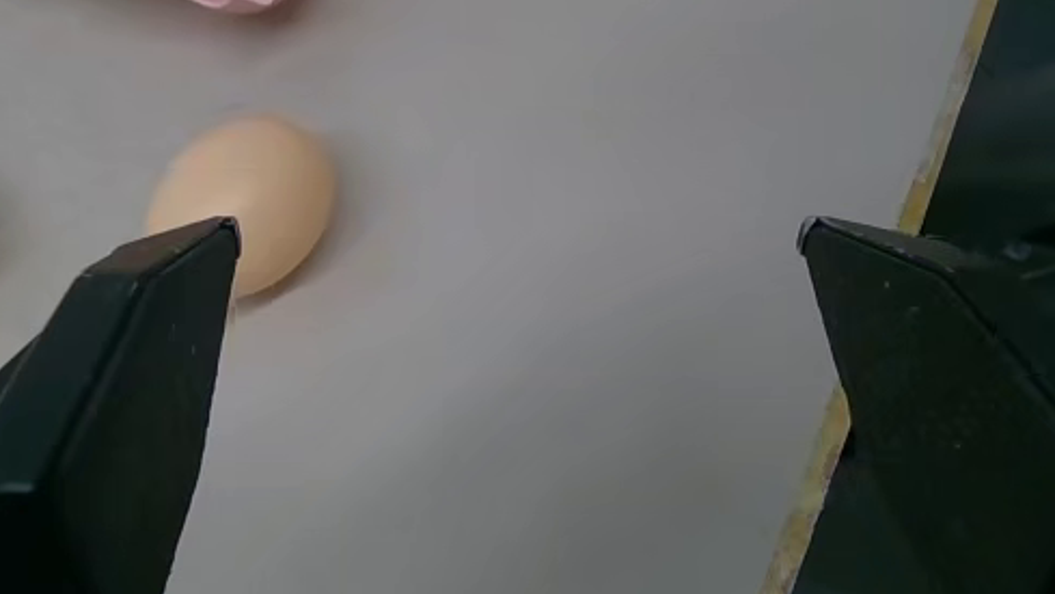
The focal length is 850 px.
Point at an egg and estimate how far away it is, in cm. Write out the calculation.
Location: (262, 171)
Edge pixels: (185, 150), (316, 245)
Size in the image = sqrt((316 - 185)^2 + (245 - 150)^2) = 162 px
Real size ≈ 3.7 cm
Depth = focal length * real size / size in the image = 850 * 3.7 / 162 = 19.4 cm
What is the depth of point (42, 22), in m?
0.253
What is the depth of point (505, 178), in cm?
22.0
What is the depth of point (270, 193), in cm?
19.2
